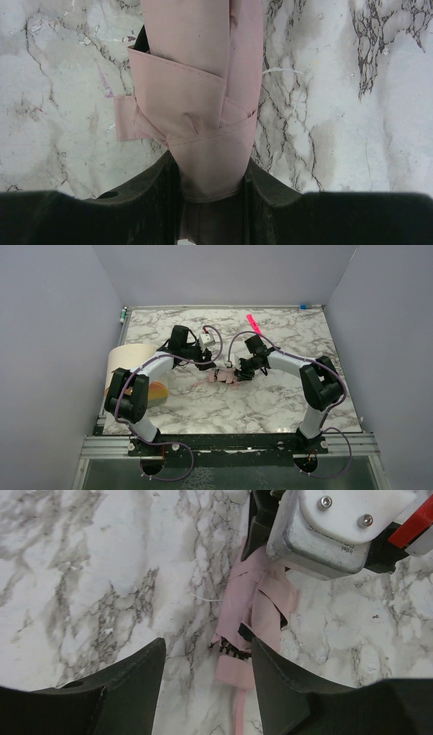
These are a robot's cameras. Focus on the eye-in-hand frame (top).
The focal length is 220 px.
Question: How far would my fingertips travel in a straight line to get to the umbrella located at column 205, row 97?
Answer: 6.6 cm

